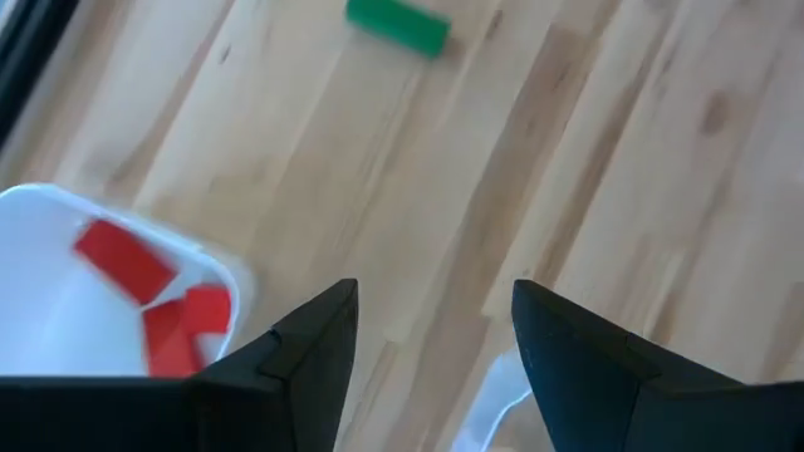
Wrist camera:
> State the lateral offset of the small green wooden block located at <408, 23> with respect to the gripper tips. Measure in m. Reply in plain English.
Laterally, the small green wooden block located at <408, 23> lies away from the gripper tips by 0.008 m to the left.
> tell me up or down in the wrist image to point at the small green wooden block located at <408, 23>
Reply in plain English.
In the wrist camera image, pointing straight at the small green wooden block located at <408, 23> requires the gripper to move up.
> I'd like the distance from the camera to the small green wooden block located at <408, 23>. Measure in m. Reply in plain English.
The camera sees the small green wooden block located at <408, 23> at a depth of 0.297 m.
